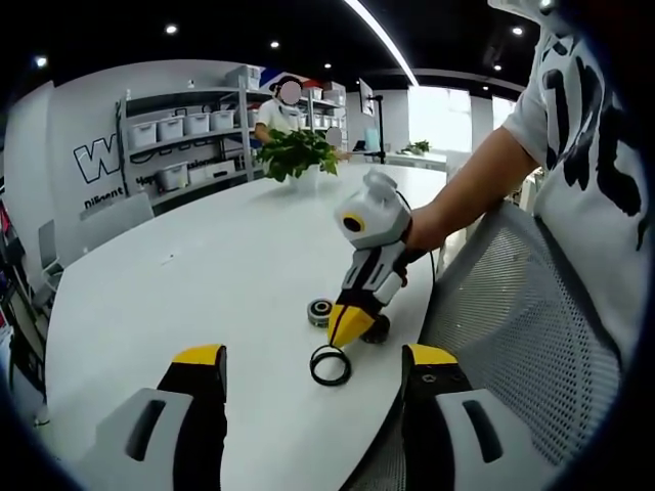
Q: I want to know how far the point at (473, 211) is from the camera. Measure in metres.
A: 0.252 metres.
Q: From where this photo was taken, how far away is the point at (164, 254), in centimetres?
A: 51.0 centimetres.
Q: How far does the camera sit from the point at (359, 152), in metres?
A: 2.032 metres.
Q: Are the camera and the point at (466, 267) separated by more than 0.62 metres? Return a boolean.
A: False
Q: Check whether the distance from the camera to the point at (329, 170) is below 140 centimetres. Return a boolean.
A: True
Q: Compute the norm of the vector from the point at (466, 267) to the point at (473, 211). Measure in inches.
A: 3.9 inches.
